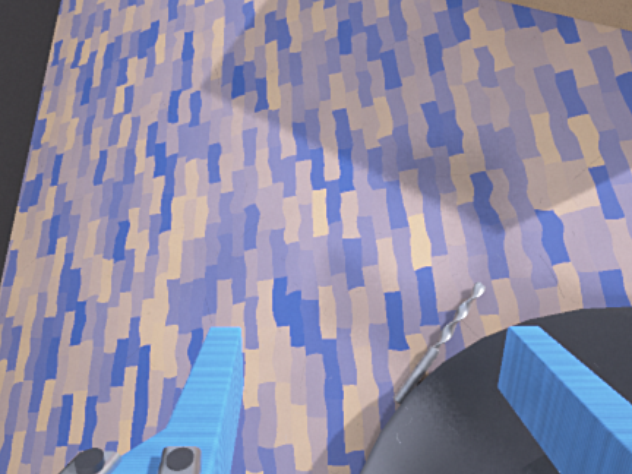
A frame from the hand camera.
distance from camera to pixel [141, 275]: 30.2 centimeters
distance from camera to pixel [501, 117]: 26.7 centimeters
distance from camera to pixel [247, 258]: 28.3 centimeters
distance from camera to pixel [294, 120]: 31.0 centimeters
